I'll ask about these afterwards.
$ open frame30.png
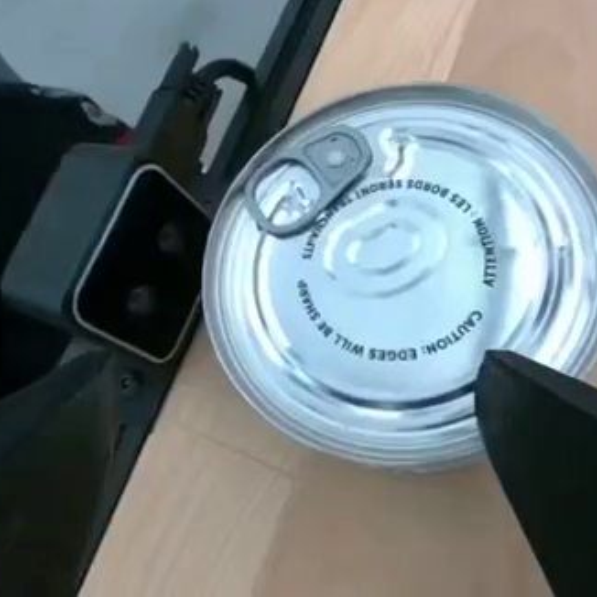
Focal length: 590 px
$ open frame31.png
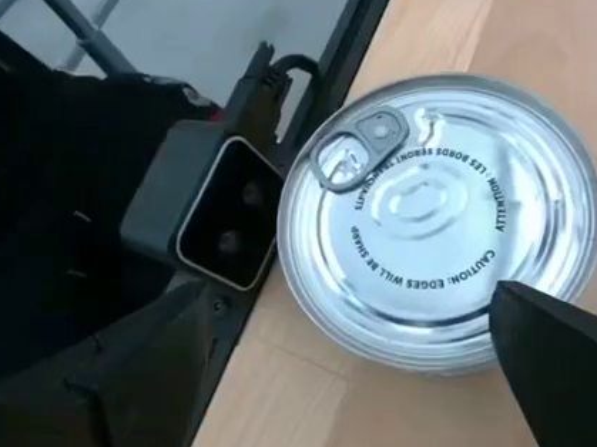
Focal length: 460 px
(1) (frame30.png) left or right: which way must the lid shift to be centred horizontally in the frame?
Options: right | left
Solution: left
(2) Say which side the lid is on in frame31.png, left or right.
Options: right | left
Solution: right
